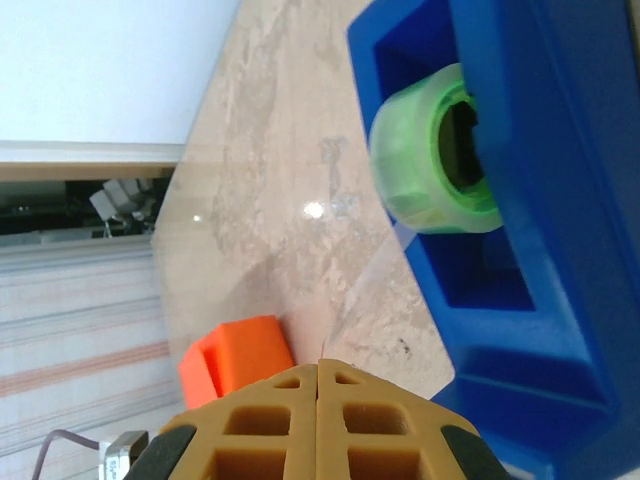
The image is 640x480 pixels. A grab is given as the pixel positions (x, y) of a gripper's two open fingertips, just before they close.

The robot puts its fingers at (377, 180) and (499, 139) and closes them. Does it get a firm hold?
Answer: Yes

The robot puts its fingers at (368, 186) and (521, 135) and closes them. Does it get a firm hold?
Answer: Yes

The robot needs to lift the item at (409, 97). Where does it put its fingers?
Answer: [[364, 186], [529, 134]]

